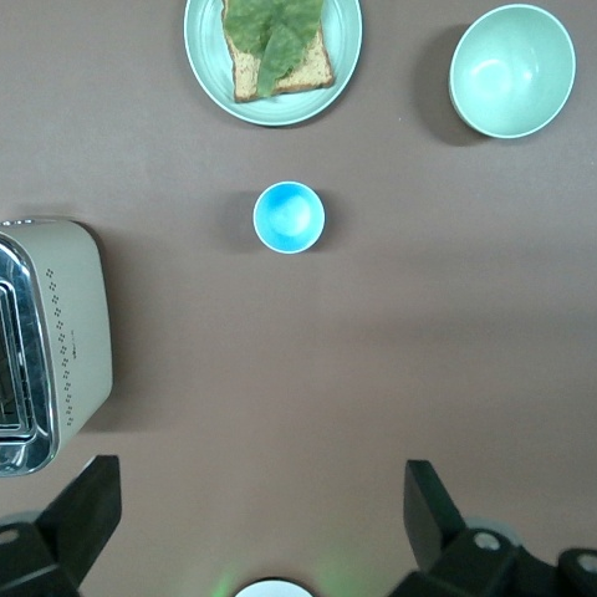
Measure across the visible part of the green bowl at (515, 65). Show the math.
Actual span ≈ 13.2 cm
Edge pixels: (450, 70), (575, 70)
Span in the image = 575 - 450 = 125 px
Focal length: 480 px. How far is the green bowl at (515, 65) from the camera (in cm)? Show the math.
Depth = focal length * actual span / span in the image = 480 * 13.2 / 125 = 50.7 cm
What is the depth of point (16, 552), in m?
0.10
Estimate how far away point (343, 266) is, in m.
0.62
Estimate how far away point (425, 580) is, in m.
0.09
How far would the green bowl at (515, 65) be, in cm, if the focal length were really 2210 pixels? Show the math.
Depth = focal length * actual span / span in the image = 2210 * 13.2 / 125 = 233.4 cm
